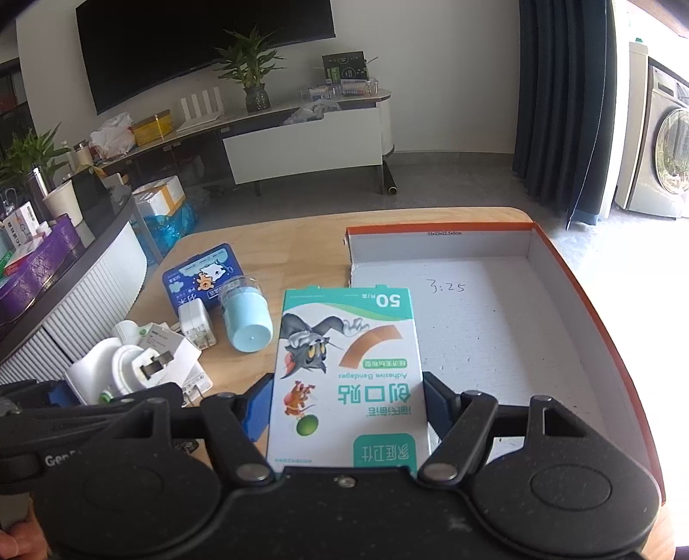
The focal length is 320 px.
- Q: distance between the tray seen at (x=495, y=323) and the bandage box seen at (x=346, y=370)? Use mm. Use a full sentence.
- The direct distance between the tray seen at (x=495, y=323) and the bandage box seen at (x=346, y=370) works out to 206 millimeters.
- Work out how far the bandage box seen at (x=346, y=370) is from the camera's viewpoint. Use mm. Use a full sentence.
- From the lens, the bandage box seen at (x=346, y=370) is about 125 millimeters away.
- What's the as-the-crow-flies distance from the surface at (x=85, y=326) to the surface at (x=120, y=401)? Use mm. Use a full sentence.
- From the surface at (x=85, y=326) to the surface at (x=120, y=401) it is 536 millimeters.
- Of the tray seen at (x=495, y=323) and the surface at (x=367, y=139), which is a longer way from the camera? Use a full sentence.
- Comparing how far the tray seen at (x=495, y=323) and the surface at (x=367, y=139) are from the camera, the farther is the surface at (x=367, y=139).
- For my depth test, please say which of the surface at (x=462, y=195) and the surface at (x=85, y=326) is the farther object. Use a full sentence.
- Of the two, the surface at (x=462, y=195) and the surface at (x=85, y=326), the farther is the surface at (x=462, y=195).
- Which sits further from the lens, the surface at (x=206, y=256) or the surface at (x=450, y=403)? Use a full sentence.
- Depth comparison of the surface at (x=450, y=403) and the surface at (x=206, y=256): the farther is the surface at (x=206, y=256).
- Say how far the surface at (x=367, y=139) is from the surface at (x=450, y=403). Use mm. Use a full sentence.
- The surface at (x=450, y=403) lies at a distance from the surface at (x=367, y=139) of about 1135 millimeters.
